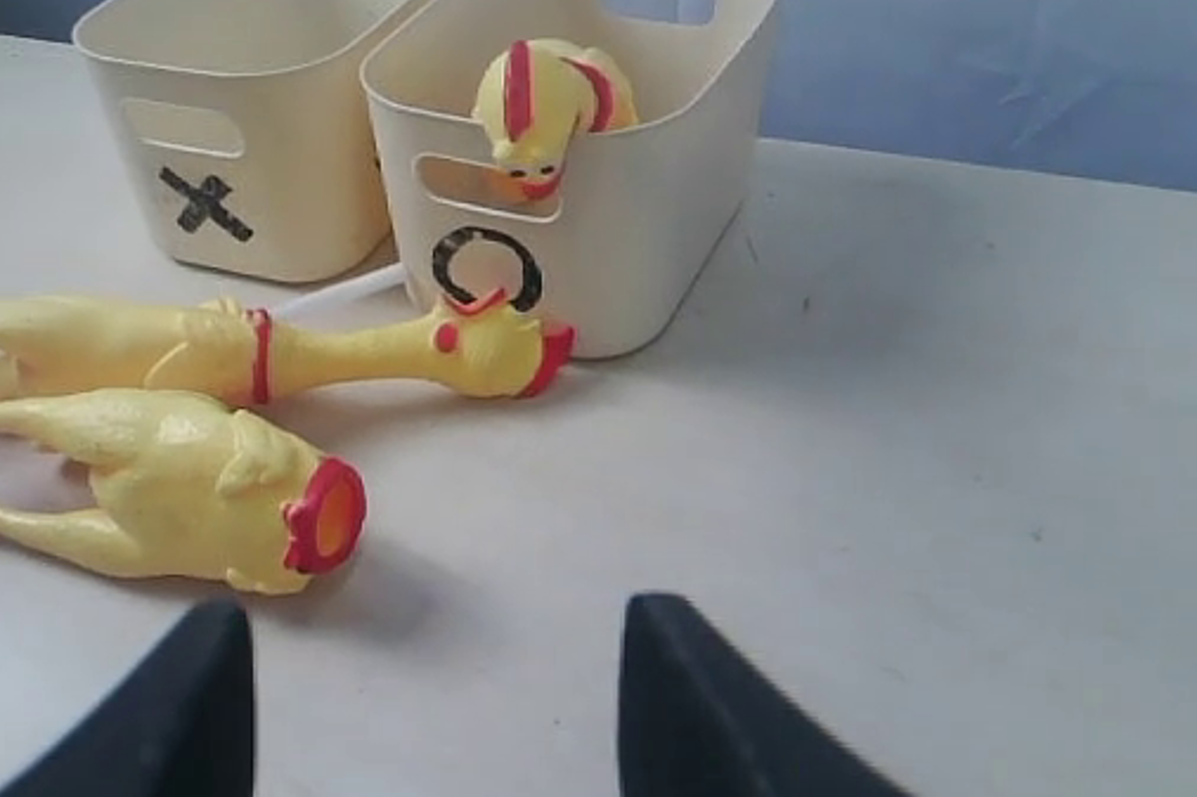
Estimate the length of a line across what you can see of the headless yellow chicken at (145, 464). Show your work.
Real span ≈ 8.5 cm
Edge pixels: (132, 576), (154, 390)
Span in the image = sqrt((154 - 132)^2 + (576 - 390)^2) = 187 px
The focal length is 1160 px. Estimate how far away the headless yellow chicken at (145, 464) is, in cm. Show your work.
Depth = focal length * real span / span in the image = 1160 * 8.5 / 187 = 52.7 cm
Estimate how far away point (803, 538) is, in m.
0.52
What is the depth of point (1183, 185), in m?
0.82
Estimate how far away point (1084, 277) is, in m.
0.65
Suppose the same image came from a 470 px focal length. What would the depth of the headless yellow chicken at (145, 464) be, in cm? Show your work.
Depth = focal length * real span / span in the image = 470 * 8.5 / 187 = 21.4 cm
